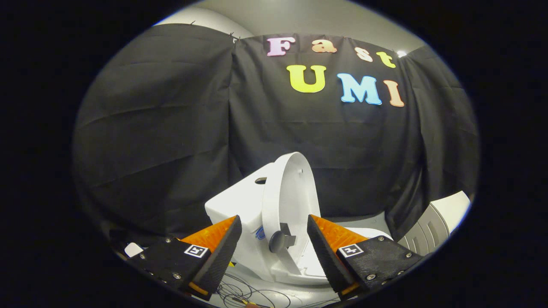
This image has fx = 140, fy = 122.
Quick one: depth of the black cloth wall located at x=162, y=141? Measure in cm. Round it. 65 cm
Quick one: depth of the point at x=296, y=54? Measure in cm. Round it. 92 cm
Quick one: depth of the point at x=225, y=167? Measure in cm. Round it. 119 cm
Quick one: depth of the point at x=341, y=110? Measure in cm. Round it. 99 cm
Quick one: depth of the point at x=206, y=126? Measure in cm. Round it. 97 cm
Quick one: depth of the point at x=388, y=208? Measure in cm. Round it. 109 cm
